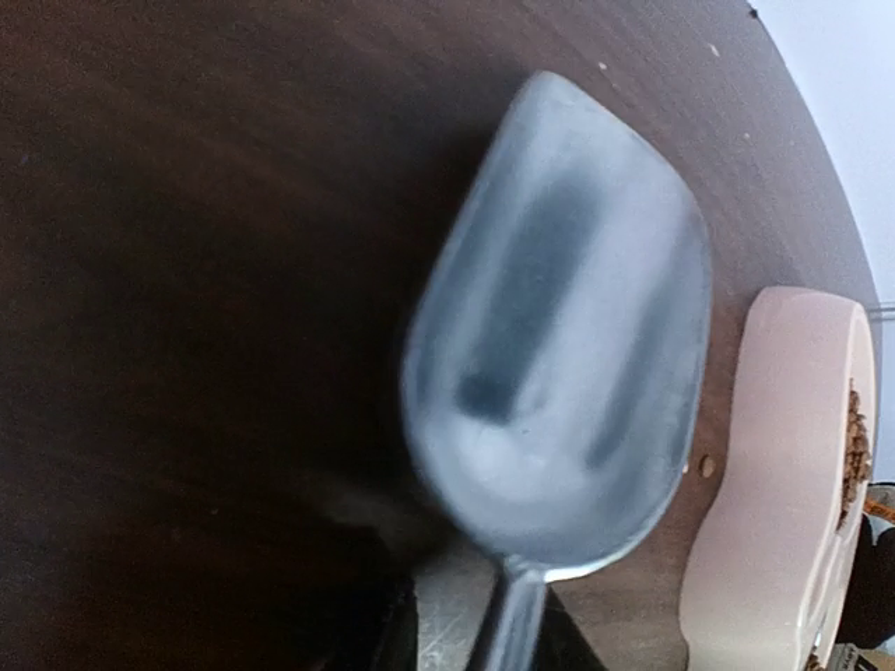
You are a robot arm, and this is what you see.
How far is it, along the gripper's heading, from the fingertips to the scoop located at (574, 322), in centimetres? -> ~3.3 centimetres
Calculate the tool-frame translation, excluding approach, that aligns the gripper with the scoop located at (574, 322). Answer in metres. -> right by 0.024 metres, up by 0.050 metres
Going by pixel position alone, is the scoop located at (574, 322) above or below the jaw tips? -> above
